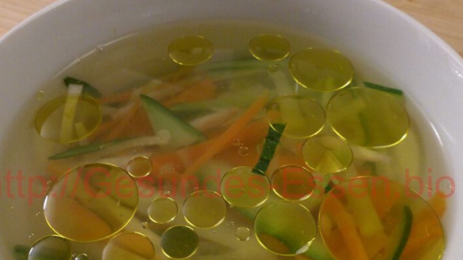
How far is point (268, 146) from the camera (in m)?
0.17
